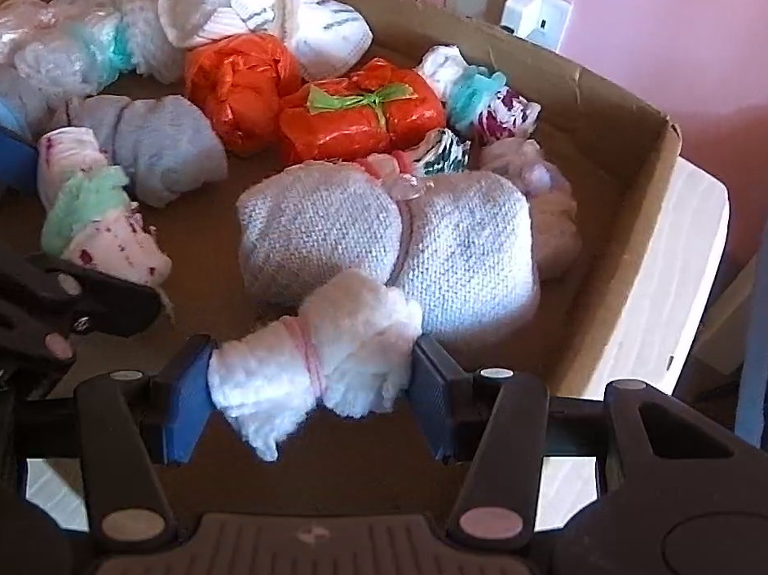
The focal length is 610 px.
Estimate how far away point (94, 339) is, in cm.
18.6
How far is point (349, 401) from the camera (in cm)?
12.6
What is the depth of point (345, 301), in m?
0.133
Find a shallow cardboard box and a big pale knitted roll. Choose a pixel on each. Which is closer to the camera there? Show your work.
Shallow cardboard box: at (611, 143), depth ≈ 22.5 cm
Big pale knitted roll: at (458, 246), depth ≈ 16.0 cm
Depths: 16.0 < 22.5
Closer to the camera: big pale knitted roll
